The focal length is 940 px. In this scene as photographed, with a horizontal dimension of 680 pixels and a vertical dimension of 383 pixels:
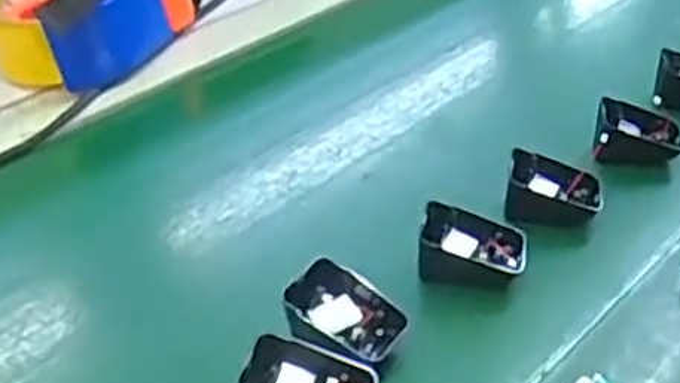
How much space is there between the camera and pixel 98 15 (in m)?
0.761

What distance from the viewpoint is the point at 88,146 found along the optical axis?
77.5 cm

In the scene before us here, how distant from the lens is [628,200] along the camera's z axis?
689 mm

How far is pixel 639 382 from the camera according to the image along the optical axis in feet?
1.729

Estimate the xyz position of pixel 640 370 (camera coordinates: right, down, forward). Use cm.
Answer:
(17.8, 10.7, 53.3)

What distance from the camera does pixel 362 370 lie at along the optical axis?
1.728 feet

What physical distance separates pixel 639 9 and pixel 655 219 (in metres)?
0.511

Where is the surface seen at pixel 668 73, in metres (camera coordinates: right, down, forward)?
(0.267, -0.097, 0.730)

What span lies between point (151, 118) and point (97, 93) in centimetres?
9.8

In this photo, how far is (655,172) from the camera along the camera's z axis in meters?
0.682

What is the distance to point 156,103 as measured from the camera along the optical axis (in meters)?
0.842

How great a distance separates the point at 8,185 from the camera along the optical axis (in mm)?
725

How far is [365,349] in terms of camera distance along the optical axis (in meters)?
0.548

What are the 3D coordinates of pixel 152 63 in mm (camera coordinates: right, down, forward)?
(-146, -103, 803)
